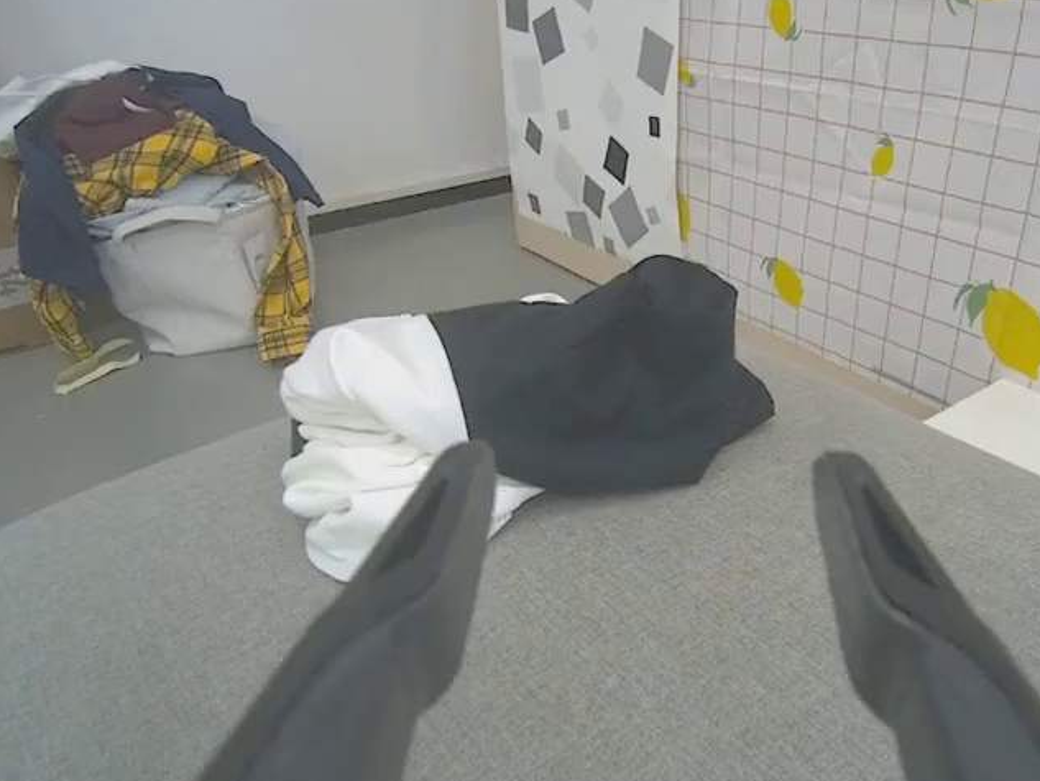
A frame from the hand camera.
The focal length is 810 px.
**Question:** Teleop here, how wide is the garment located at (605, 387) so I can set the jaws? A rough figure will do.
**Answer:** About 127 millimeters across.

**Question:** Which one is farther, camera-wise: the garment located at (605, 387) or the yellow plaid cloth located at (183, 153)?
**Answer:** The yellow plaid cloth is the farther one.

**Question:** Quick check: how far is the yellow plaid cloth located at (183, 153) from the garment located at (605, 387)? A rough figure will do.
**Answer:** Straight line: 1134 millimeters.

